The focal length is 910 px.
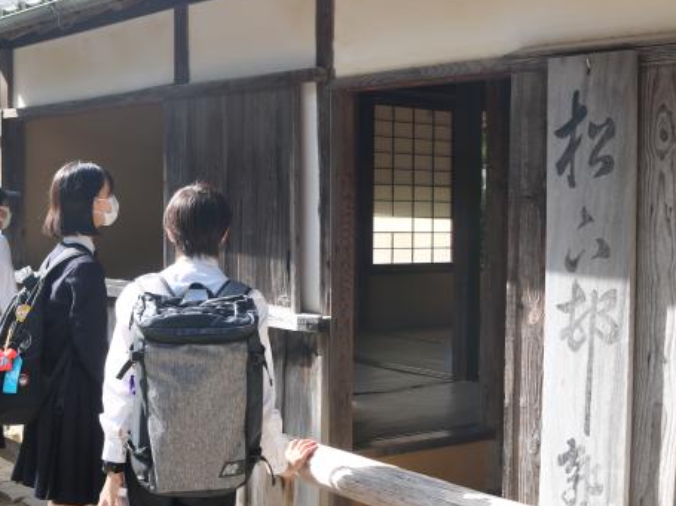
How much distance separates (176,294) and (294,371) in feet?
6.61

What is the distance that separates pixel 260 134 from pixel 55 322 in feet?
5.81

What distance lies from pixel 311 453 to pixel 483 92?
5.54 meters

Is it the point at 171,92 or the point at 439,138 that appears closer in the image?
the point at 171,92

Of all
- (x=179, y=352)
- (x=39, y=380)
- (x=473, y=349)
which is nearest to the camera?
(x=179, y=352)

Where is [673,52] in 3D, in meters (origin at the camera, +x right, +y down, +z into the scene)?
(1.14, -0.68, 3.17)

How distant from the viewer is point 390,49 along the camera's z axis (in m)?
4.18

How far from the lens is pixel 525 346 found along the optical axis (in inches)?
146

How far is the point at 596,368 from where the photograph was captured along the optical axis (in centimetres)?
342

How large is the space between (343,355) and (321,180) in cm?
88

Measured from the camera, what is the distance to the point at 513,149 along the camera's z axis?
12.1 ft

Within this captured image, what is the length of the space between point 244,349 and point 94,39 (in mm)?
4216

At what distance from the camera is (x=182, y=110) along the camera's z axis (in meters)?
5.29

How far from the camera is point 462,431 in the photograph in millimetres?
5766

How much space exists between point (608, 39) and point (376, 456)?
2.73 m

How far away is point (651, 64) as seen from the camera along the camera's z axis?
3.24 m

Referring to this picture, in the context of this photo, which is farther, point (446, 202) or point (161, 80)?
point (446, 202)

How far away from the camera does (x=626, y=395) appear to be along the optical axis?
3.33 meters

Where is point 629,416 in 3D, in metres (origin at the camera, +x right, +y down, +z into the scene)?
(1.02, 0.58, 3.33)

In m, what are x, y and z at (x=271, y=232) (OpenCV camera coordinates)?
(-0.35, -0.11, 4.75)

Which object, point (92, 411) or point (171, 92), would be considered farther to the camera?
point (171, 92)

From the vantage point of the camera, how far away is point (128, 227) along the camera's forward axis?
28.3ft

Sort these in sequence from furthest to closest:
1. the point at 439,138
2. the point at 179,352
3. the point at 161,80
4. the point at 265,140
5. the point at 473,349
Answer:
1. the point at 439,138
2. the point at 473,349
3. the point at 161,80
4. the point at 265,140
5. the point at 179,352
